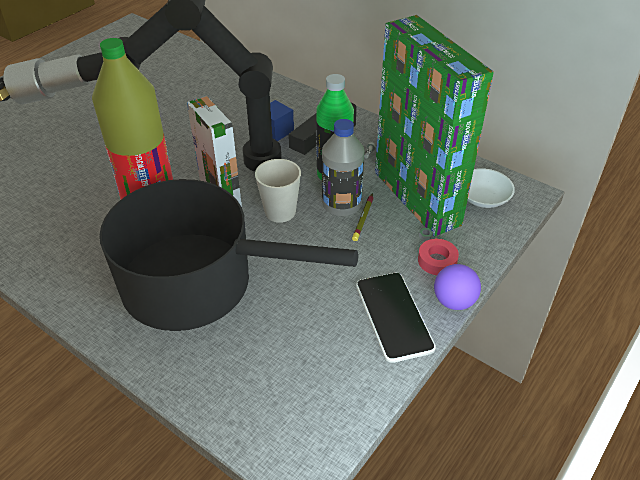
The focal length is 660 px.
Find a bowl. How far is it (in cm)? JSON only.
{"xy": [490, 188], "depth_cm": 115.2}
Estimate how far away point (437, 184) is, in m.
1.009
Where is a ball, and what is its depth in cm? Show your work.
Pixel: (457, 287)
Edge pixels: (434, 287), (480, 287)
Size in the image = 480 - 434 = 46 px
Real size ~ 6.3 cm
Distance = focal length * real size / size in the image = 660 * 6.3 / 46 = 90.4 cm
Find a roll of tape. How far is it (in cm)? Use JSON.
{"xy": [437, 249], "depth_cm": 104.0}
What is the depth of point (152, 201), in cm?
100.8
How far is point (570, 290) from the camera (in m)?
2.117
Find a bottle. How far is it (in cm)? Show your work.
Pixel: (129, 121)
Edge pixels: (107, 39), (149, 184)
Size in the image = sqrt((149 - 107)**2 + (184 - 39)**2) = 151 px
Real size ~ 22.2 cm
Distance = focal length * real size / size in the image = 660 * 22.2 / 151 = 97.0 cm
